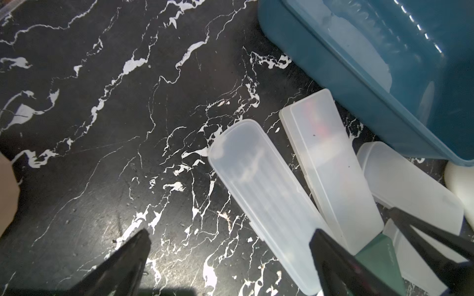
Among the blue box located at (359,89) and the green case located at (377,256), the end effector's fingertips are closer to the blue box.
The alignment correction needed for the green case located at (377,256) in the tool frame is 0.194 m right and 0.137 m down.
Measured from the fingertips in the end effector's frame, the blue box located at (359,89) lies 0.148 m right, 0.054 m up and 0.136 m forward.
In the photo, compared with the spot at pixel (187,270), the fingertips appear higher.
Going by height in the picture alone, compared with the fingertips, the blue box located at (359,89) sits higher.
